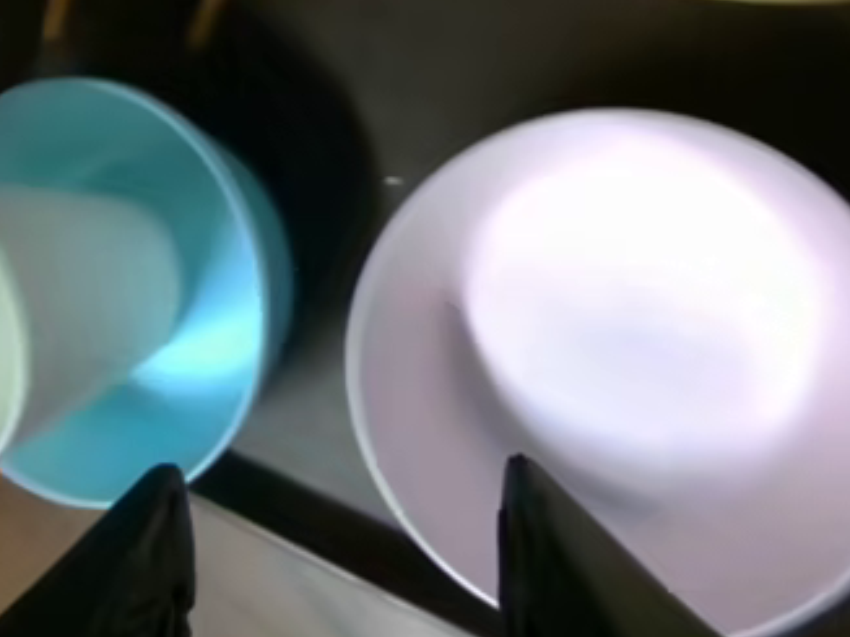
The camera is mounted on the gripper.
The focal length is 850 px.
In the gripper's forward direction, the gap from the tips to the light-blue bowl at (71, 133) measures 16.8 cm.
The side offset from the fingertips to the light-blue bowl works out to 7.8 cm left.
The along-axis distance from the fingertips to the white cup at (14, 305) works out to 9.1 cm.
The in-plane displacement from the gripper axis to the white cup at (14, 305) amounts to 7.0 cm left and 2.3 cm down.
